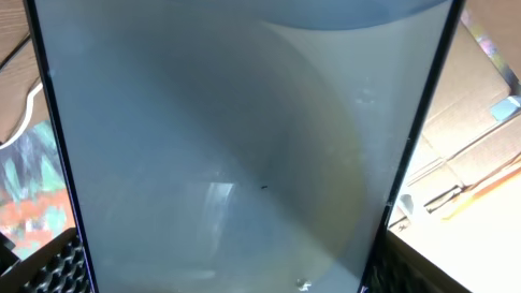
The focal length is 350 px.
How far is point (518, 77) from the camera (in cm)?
72.7
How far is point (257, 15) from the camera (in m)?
0.07
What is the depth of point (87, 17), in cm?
6.5
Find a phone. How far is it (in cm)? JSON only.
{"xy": [228, 146], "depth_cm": 7.7}
